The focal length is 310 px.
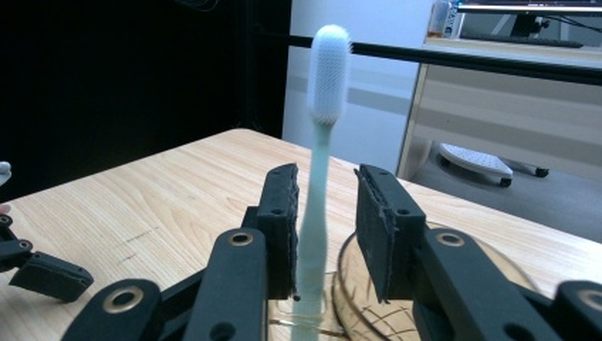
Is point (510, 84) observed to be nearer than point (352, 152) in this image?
Yes

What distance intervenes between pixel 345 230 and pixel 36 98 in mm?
1193

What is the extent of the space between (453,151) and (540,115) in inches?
30.31

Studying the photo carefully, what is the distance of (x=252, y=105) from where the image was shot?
1.571m

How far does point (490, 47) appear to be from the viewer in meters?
1.179

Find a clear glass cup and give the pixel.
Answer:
(369,306)

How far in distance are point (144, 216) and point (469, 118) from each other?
1379 mm

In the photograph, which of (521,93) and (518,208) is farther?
(518,208)

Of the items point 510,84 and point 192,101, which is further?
point 192,101

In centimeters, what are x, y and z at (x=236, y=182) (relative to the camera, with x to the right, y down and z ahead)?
(-7.7, 1.4, 37.7)

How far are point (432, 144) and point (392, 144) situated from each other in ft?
2.374

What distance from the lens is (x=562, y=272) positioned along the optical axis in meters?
0.273

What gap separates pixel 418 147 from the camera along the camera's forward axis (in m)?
1.693

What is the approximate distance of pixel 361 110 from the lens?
1554 mm

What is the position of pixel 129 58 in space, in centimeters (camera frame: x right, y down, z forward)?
(-66.6, -44.1, 120.1)

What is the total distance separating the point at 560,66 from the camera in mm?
832

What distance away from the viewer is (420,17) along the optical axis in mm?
1248

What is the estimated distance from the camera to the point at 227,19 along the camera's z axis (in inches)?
57.71

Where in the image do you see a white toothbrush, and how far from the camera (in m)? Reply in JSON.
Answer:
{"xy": [321, 142], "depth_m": 0.106}
